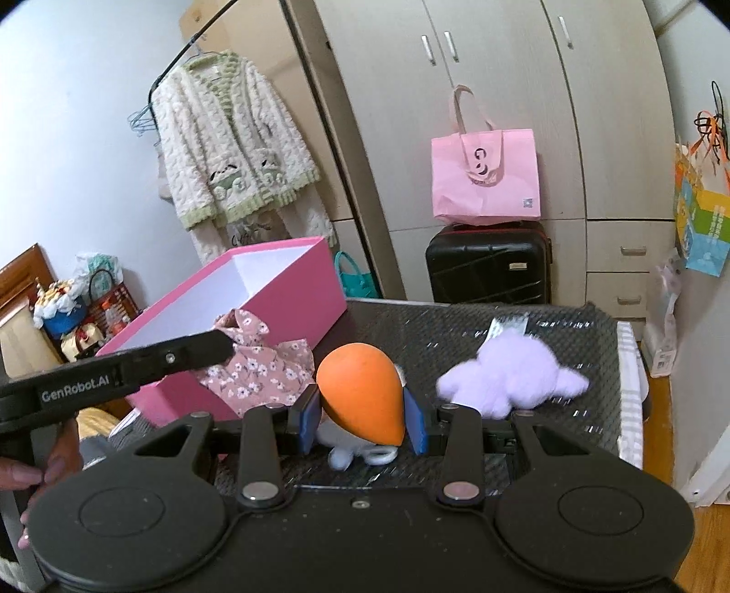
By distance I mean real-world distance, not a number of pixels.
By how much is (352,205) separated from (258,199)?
1.160 feet

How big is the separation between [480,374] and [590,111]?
3.081 ft

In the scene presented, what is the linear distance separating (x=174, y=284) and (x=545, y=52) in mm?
1804

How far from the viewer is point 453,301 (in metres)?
0.992

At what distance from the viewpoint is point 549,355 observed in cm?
24.9

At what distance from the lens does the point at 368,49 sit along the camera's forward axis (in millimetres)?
838

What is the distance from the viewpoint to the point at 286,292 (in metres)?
0.376

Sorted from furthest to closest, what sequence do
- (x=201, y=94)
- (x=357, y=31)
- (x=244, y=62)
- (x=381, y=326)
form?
(x=244, y=62)
(x=201, y=94)
(x=357, y=31)
(x=381, y=326)

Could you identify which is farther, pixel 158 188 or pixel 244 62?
pixel 158 188

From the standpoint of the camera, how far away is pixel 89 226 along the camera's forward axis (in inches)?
44.67

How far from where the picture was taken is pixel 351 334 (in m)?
0.432

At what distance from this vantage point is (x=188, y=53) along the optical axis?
3.109 feet

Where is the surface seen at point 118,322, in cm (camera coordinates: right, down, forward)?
(-91.7, 1.9, 106.5)

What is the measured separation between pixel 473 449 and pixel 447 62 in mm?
1079

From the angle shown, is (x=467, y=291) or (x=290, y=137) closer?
(x=467, y=291)

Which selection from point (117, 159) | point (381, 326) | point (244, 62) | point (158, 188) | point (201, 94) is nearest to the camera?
point (381, 326)

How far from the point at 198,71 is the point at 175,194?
1.546ft

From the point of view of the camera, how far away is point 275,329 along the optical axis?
0.362 m

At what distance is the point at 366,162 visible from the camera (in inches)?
51.58

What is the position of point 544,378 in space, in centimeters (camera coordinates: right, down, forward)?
(14.7, 4.8, 23.9)

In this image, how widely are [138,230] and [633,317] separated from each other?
212.3 centimetres

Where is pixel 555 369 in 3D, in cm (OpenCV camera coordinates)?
(15.8, 4.2, 24.0)

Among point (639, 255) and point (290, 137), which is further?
point (290, 137)
